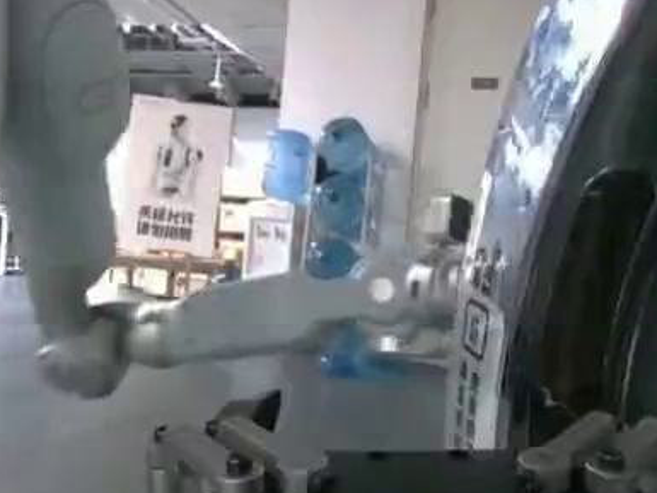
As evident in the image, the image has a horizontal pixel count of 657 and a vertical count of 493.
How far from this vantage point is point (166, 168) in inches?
164.81

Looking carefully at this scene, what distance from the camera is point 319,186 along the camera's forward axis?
4.01 meters

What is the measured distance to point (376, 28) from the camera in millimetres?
4462

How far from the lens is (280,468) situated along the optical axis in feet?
0.45

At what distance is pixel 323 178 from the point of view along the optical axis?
4.08 metres

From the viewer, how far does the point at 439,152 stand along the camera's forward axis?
13.973 ft

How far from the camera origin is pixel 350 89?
4508 mm

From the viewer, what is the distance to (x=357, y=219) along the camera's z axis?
400.6cm
